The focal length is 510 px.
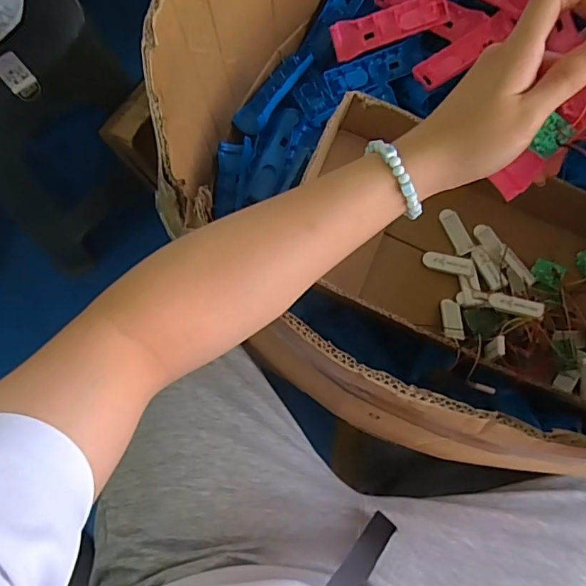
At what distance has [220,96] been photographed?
62.4 centimetres

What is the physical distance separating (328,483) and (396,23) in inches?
23.56

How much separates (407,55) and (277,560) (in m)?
0.655

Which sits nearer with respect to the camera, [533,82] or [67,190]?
[533,82]

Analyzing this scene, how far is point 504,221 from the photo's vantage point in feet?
2.144

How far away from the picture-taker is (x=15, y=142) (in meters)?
0.854

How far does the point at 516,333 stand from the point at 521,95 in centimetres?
34.2

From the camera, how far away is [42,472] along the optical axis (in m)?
0.208

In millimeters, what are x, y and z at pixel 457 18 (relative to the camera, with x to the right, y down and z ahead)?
(226, -378, 697)

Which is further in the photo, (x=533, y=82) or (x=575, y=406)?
(x=575, y=406)

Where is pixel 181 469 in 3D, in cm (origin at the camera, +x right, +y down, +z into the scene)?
(-10.4, 16.4, 47.2)

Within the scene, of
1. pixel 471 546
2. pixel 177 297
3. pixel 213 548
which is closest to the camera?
pixel 177 297

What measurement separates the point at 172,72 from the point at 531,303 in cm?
44.6

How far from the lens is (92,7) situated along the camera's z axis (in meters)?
0.789

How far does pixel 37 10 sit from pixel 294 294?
0.695m

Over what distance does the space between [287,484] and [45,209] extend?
759 mm

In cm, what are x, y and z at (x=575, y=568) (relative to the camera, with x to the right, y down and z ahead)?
(27.3, 26.6, 48.8)

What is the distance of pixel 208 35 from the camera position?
54.3 centimetres

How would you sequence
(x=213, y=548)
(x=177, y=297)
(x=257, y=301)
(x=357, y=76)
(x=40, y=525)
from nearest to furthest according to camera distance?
(x=40, y=525)
(x=177, y=297)
(x=257, y=301)
(x=213, y=548)
(x=357, y=76)

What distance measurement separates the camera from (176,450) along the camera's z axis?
0.484m

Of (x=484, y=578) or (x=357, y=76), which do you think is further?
(x=357, y=76)

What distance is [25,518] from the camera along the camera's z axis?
0.630 feet

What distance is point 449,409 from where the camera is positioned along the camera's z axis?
1.089 feet
